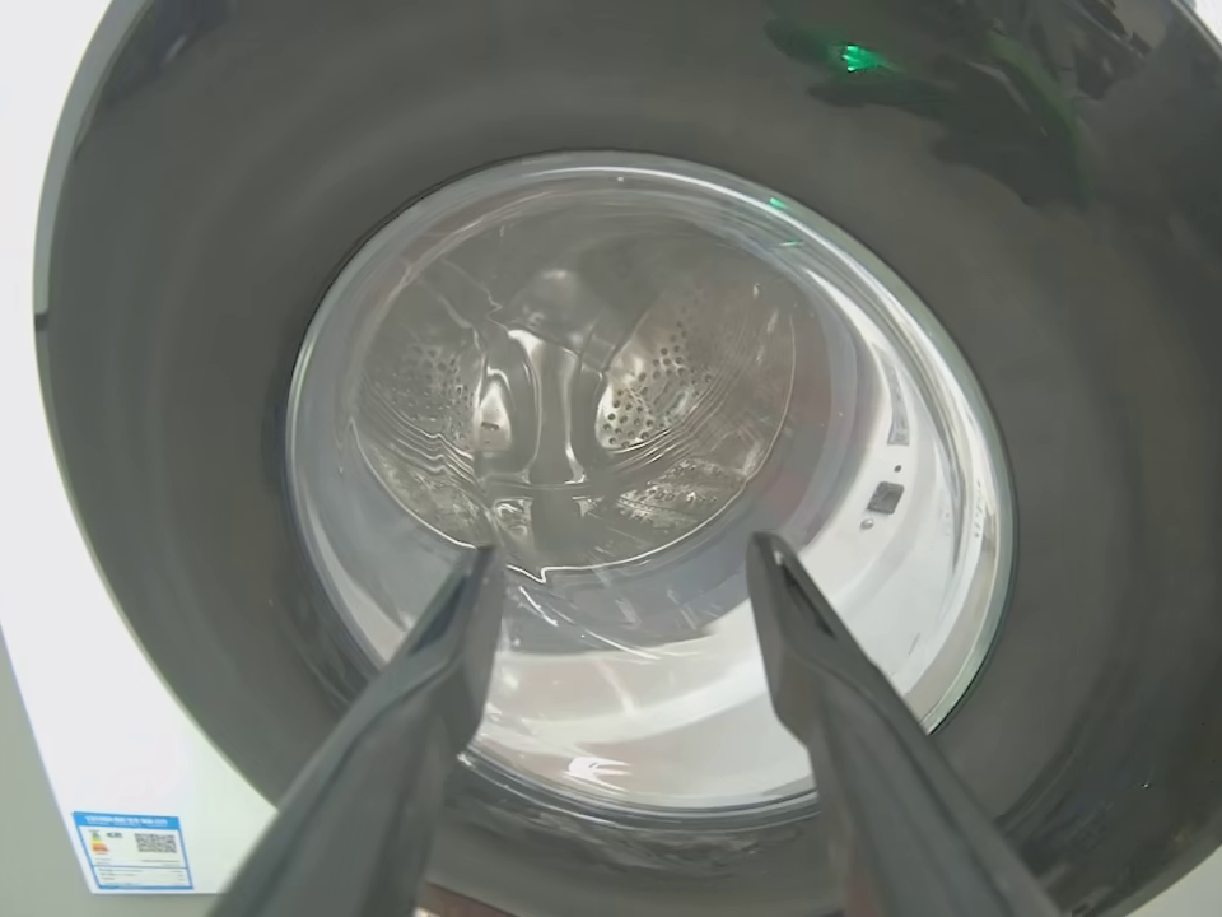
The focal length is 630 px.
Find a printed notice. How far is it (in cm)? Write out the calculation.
Location: (131, 842)
Edges: (85, 850), (185, 854)
Size in the image = sqrt((185 - 85)^2 + (854 - 850)^2) = 100 px
Real size ≈ 6.3 cm
Distance = focal length * real size / size in the image = 630 * 6.3 / 100 = 39.7 cm
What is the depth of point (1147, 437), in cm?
16.5
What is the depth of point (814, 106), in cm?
15.8
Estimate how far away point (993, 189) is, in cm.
15.6
